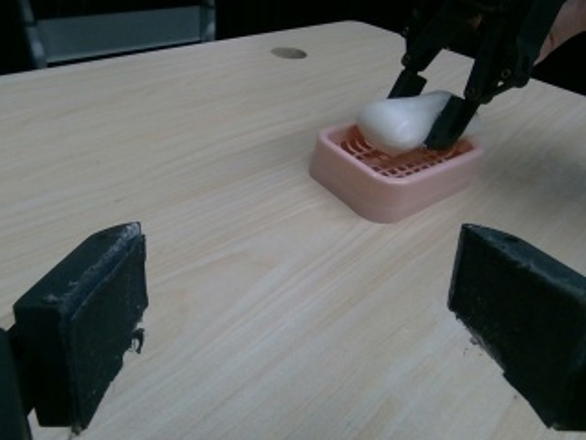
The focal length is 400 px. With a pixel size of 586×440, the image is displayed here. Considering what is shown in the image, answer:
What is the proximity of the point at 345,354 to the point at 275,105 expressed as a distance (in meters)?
0.282

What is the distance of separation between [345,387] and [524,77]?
0.212 meters

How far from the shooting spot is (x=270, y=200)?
0.289 meters

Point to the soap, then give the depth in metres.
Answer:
[400,118], 0.283 metres

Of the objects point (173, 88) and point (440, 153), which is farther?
point (173, 88)

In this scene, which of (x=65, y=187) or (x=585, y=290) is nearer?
(x=585, y=290)

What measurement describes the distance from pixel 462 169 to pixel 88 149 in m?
0.291

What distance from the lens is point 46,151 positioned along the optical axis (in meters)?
0.296

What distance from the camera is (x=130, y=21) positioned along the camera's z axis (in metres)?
1.059

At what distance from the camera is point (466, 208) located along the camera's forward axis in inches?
12.40

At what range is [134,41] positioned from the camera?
42.97 inches

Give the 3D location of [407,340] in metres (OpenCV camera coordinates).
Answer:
(0.060, 0.063, 0.215)

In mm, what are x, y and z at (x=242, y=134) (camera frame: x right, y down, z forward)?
(-46, -77, 356)

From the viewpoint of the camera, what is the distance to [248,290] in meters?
0.224

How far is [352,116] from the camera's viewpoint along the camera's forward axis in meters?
0.413

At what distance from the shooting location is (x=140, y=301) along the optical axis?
0.088m

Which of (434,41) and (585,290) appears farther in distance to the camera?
(434,41)

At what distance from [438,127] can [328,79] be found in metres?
0.228
